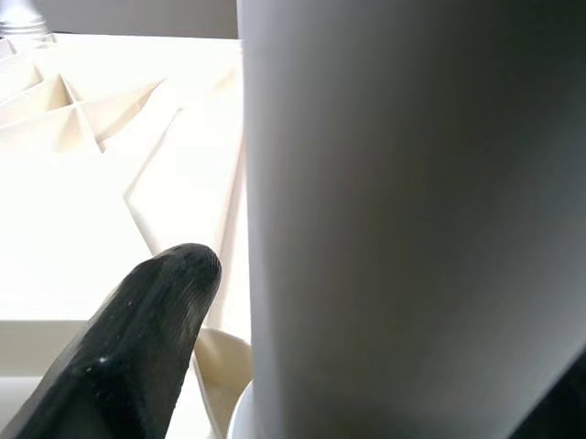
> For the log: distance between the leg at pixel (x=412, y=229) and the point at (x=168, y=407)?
About 5.1 cm.
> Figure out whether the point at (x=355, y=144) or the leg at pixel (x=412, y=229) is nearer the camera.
The leg at pixel (x=412, y=229), by the look of it.
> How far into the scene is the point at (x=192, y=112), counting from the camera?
The point at (x=192, y=112) sits about 33.1 cm away.
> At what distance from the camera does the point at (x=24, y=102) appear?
About 31.6 cm.
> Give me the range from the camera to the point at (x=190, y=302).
That's 7.4 cm.
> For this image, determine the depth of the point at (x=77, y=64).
38.7 cm from the camera.
